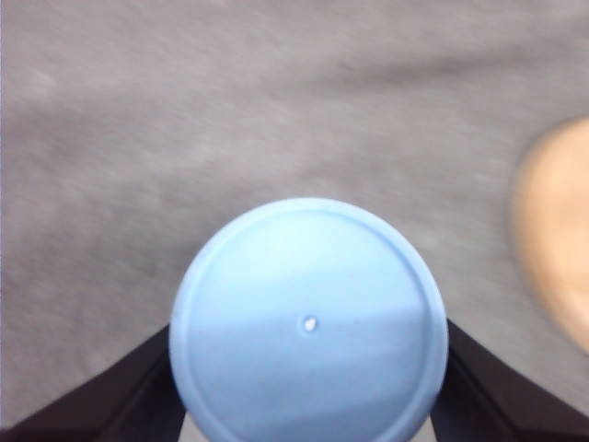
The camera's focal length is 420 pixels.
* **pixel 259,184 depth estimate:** 22 cm
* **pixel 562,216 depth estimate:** 23 cm
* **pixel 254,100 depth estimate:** 23 cm
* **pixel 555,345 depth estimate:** 22 cm
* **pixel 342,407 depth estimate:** 8 cm
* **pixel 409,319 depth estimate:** 9 cm
